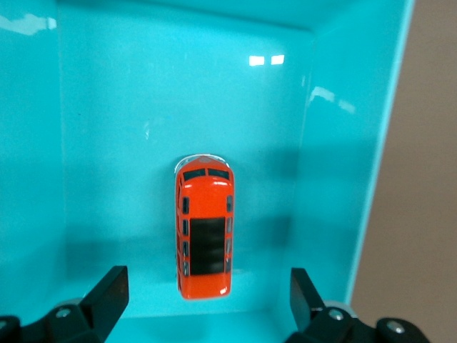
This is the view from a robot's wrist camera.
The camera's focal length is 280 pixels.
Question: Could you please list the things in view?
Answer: A toy vehicle, a turquoise bin, black gripper fingers, and a brownish surface.

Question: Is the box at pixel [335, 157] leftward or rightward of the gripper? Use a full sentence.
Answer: To line up with the box at pixel [335, 157], the gripper must shift right.

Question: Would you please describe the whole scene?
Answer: An orange-red toy vehicle with a black panel on its roof sits inside a glossy turquoise bin, seen from above. Two black gripper fingers reach in from the bottom corners of the view. A plain brownish surface is visible to the right of the bin.

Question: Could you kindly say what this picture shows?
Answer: The picture shows a gripper above a turquoise bin that holds a small orange-red toy vehicle.

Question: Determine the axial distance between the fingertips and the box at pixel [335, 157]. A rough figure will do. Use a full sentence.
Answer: Along the gripper's pointing direction, the box at pixel [335, 157] lies ahead of the fingertips by 6 cm.

